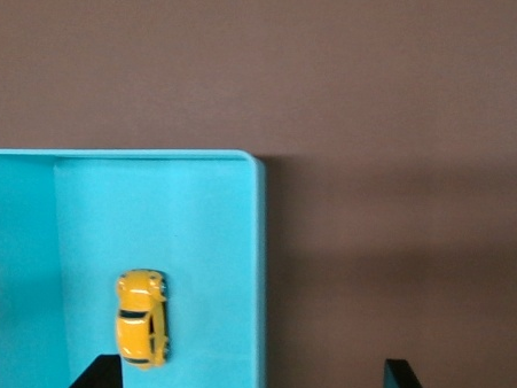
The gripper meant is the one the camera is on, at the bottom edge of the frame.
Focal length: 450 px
Along the viewing direction, how far away is the car near (141, 317)? Roughly is fine. Answer: 0.44 meters.
The bin near (15, 280) — depth? Roughly is fine. Answer: 0.42 meters.
Left/right offset of the bin near (15, 280) with respect to the end effector? Roughly is fine. Answer: 0.24 meters to the left.
Find the left/right offset of the car near (141, 317) relative to the tips of the gripper. Roughly is fine. Answer: 0.13 meters to the left.
